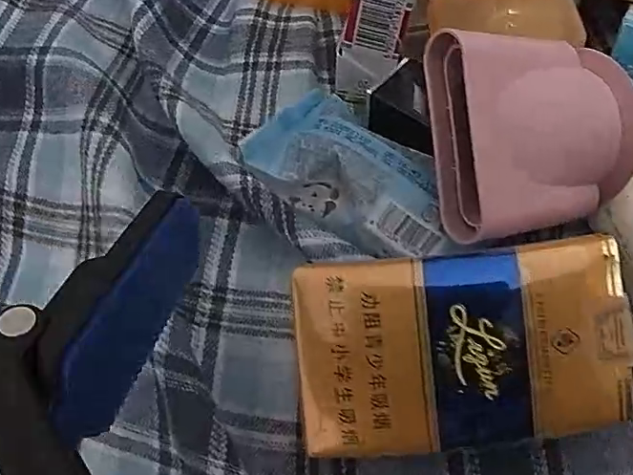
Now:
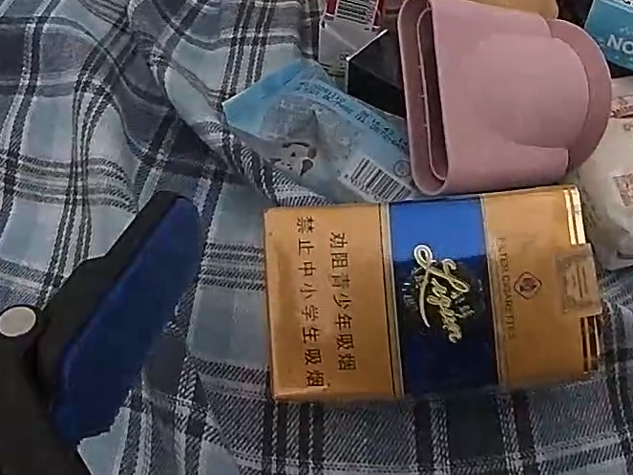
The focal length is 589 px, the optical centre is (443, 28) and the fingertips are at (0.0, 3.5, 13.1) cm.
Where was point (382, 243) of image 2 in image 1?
[415, 302]
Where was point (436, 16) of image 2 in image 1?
[466, 55]
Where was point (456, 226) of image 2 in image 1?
[492, 282]
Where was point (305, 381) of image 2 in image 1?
[339, 440]
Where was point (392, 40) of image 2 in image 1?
[415, 72]
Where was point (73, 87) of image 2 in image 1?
[80, 125]
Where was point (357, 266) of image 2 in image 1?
[390, 325]
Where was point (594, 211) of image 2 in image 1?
[626, 251]
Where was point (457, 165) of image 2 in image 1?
[490, 212]
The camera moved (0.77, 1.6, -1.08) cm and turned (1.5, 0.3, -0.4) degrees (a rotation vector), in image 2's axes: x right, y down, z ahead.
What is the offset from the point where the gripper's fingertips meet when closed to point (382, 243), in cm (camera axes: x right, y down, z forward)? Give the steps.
In image 1: (415, 302)
Lens distortion: too large to triangulate
Estimated depth ~ 14.3 cm
Right of the camera ~ -1.6 cm
Down from the camera ~ 5.5 cm
From the fingertips = (right, down, depth) - fingertips = (-1.6, 5.5, 14.3) - (0.0, 3.5, 13.1) = (-1.6, 2.0, 1.2) cm
If I closed now, would that point be between the fingertips? no
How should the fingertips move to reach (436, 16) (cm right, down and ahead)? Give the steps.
In image 1: (466, 55)
Lens distortion: small
Corrected for the turn = (466, 55) rotated by (-1.5, -0.3, 0.4) degrees = (463, 71)
Disparity in y = 71 - 16 = 55 px
Pixels from centre = 71 - 28 = 43 px
Depth = (focal length * move down - pixels from centre * move ahead) / disparity = (589 * 1.6 - 43 * (-1.08)) / 55 = (942.4 - (-46.44)) / 55 = 988.84 / 55 = 18.0 cm
Right of the camera = (x - centre x) * depth / focal length = (436 - 443) * 18.0 / 589 = -0.2 cm
Down from the camera = (y - centre y) * depth / focal length = (16 - 28) * 18.0 / 589 = -0.4 cm
From the fingertips = (right, down, depth) - fingertips = (-0.2, -0.4, 18.0) - (0.0, 3.5, 13.1) = (-0.2, -3.9, 4.9) cm
If I closed now, would that point be between the fingertips? no
